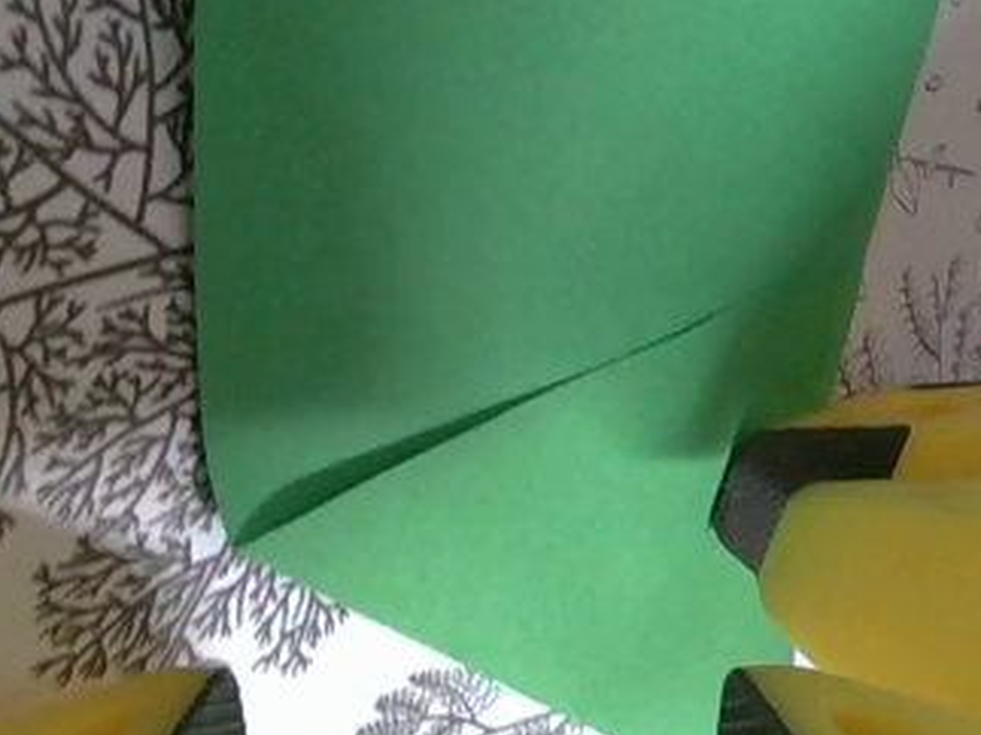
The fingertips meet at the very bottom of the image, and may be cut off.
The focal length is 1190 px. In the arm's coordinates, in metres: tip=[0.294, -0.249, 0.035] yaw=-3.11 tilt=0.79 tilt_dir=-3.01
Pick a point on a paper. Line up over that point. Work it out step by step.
Paper: pixel (542, 74)
Going straight down, the gripper lands at: (323, 611)
Error right in the picture ≈ 0.025 m
Error up in the picture ≈ 0.045 m
Picture right, in the arm's axes = (cos(yaw), sin(yaw)) = (cos(-3.11), sin(-3.11)) = (-1.000, -0.032)
Picture up, in the arm's axes = (-sin(yaw), cos(yaw)) = (0.032, -1.000)
Move = error right × picture right + error up × picture up = 0.025 × (-1.000, -0.032) + 0.045 × (0.032, -1.000) = (-0.024, -0.046) m
New position = tip + move = (0.294, -0.249) + (-0.024, -0.046) = (0.270, -0.295) m
Distance to move = √((-0.024)² + (-0.046)²) = 0.052 m
Lined up before the move (within 0.02 m)? 0.052 ≥ 0.02, so no
